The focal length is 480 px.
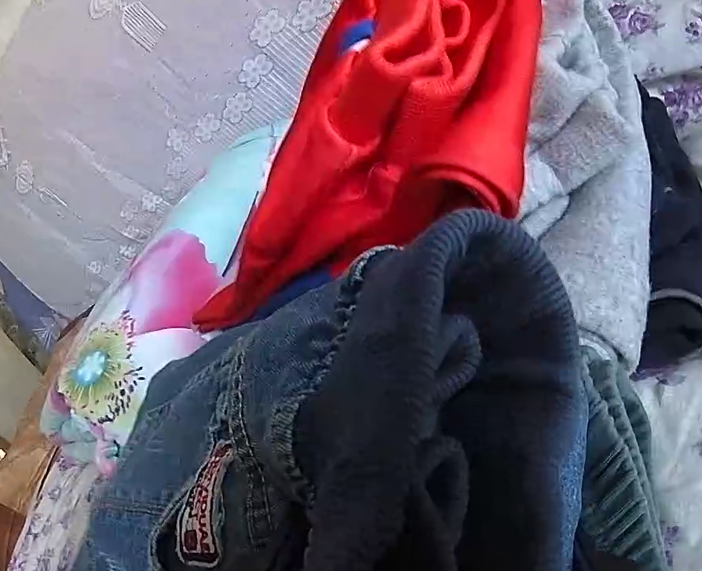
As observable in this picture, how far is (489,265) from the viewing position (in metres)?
0.097

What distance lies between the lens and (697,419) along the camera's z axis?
0.115m

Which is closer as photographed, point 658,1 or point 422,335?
point 422,335

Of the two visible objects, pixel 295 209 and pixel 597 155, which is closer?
pixel 597 155

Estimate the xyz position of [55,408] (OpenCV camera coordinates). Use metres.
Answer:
(-0.312, 0.105, 0.423)

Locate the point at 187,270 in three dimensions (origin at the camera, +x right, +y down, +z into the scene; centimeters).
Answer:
(-15.0, -1.9, 42.7)

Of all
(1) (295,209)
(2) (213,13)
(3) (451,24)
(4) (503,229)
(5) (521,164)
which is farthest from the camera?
(2) (213,13)

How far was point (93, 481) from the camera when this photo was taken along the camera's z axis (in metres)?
0.452

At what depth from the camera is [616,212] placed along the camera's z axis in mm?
141

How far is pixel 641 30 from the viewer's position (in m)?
0.254

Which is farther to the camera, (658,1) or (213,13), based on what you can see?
(213,13)

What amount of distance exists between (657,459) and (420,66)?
14.0cm

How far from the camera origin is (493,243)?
0.095m

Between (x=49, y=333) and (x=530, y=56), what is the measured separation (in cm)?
159.0

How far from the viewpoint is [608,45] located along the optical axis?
0.548 ft

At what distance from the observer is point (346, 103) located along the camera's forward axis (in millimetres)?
153

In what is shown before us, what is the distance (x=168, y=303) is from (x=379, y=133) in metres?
0.310

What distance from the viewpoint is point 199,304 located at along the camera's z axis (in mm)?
417

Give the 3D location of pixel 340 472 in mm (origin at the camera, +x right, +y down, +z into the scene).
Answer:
(-2, 32, 80)

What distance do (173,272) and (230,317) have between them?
0.672ft

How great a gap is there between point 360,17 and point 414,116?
8.0 cm

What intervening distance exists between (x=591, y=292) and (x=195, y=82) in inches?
24.08

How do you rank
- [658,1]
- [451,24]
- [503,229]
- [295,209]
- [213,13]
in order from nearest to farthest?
[503,229]
[451,24]
[295,209]
[658,1]
[213,13]
